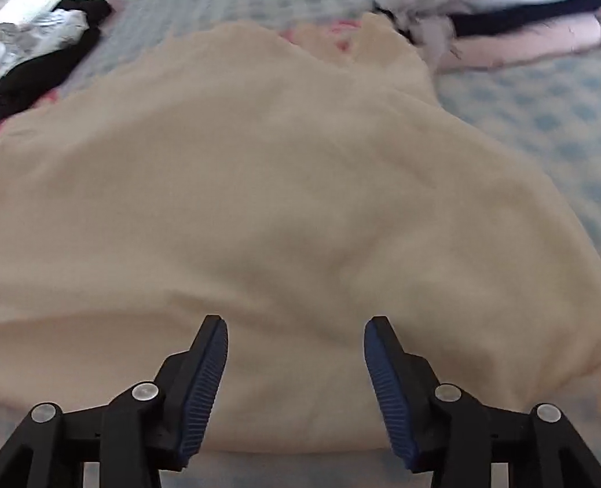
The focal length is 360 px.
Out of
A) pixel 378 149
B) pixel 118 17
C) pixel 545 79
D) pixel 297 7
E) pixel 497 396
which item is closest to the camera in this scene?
pixel 497 396

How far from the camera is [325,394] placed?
126 mm

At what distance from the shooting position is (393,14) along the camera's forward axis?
22.0cm

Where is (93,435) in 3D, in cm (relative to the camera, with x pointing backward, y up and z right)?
(-6.4, -4.5, -4.8)

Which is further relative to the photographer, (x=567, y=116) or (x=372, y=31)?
(x=372, y=31)

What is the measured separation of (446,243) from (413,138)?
0.158 ft

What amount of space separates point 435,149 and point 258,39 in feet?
0.485

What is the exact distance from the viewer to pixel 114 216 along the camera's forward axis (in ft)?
0.585

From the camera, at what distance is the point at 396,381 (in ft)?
0.276

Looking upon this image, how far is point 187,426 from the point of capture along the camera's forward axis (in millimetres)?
72

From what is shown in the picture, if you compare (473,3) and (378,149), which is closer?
(378,149)

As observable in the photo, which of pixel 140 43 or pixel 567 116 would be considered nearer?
pixel 567 116

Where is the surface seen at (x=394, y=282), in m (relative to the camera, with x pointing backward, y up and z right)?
(-0.132, -0.015, 0.036)

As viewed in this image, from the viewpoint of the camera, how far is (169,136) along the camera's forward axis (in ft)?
0.615

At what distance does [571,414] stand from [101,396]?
208 millimetres

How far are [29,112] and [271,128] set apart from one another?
0.299 m

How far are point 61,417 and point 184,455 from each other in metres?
0.032

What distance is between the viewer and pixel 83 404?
136 millimetres

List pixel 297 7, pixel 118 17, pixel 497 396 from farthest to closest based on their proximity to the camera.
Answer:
pixel 118 17
pixel 297 7
pixel 497 396

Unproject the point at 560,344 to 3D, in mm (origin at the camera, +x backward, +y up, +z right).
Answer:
(-104, -38, 97)

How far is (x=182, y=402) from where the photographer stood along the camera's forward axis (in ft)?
0.246

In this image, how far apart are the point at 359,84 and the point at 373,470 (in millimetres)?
178

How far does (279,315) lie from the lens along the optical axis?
0.137 meters
